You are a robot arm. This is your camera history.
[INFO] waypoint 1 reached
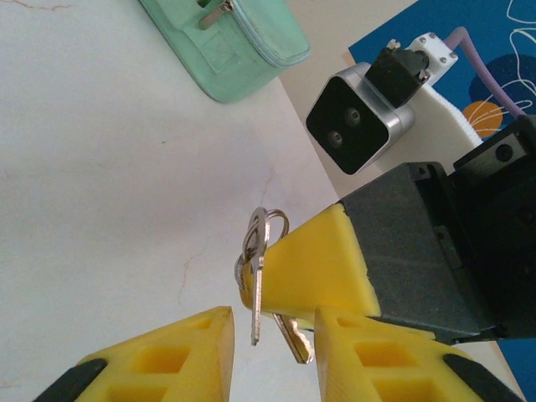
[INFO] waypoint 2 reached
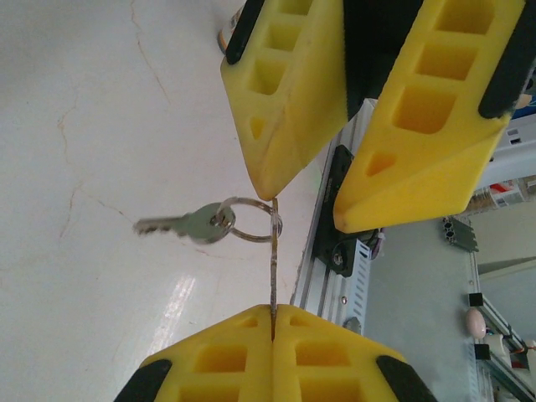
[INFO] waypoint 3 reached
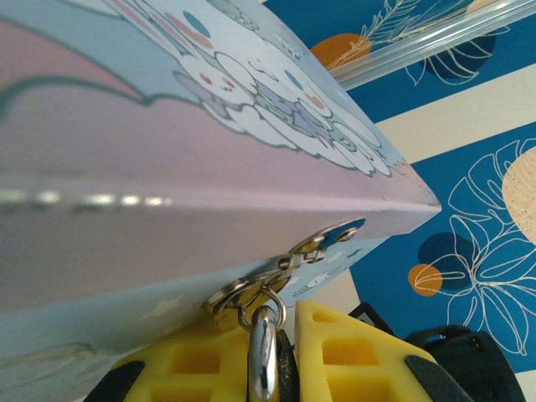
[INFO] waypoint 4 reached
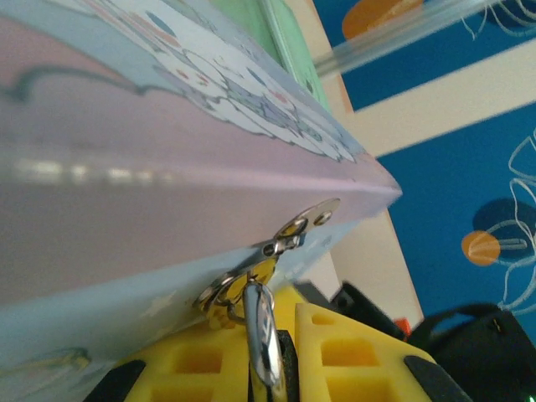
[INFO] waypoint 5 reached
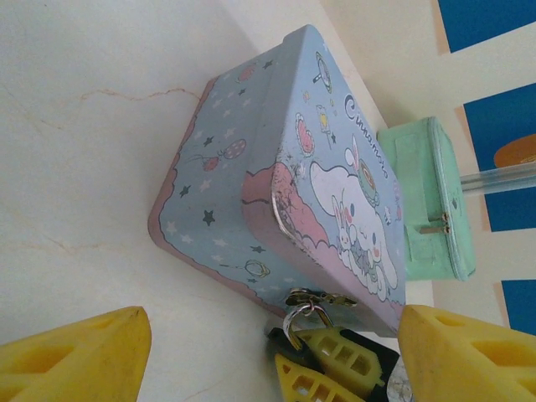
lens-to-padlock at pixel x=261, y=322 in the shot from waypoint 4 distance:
6.8 centimeters
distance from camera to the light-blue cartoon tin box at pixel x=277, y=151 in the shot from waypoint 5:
12.9 centimeters
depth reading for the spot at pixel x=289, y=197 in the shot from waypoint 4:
6.5 centimeters
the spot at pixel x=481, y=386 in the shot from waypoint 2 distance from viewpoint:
63.6 centimeters
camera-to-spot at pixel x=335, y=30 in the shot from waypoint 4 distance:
66.1 centimeters
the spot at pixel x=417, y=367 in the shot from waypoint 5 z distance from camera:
8.4 centimeters
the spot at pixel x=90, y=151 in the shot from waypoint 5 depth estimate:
14.3 centimeters
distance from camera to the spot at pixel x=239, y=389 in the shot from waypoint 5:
19.0 centimeters
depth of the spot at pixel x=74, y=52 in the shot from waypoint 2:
26.4 centimeters
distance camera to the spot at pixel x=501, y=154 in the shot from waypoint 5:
71.9 centimeters
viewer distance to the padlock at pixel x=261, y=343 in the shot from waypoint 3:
6.1 centimeters
